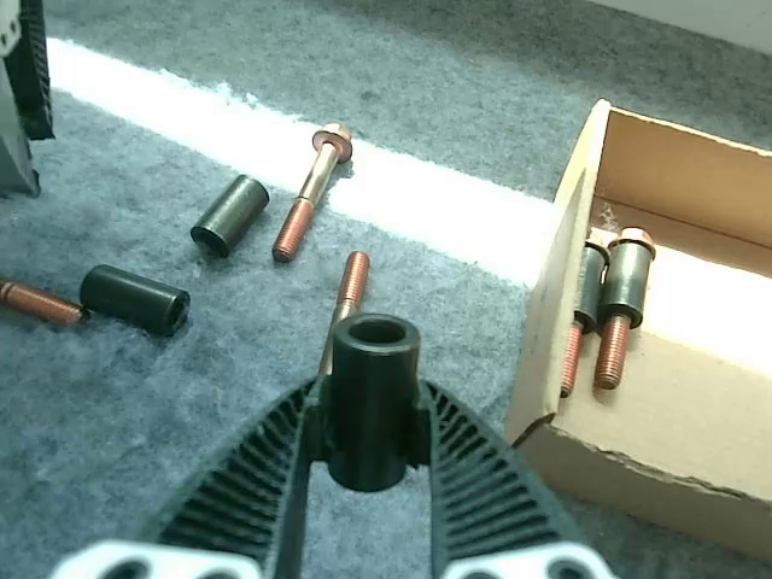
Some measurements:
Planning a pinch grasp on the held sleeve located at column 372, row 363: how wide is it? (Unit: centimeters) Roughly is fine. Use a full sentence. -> To grasp the held sleeve located at column 372, row 363, the gripper must open about 2 cm.
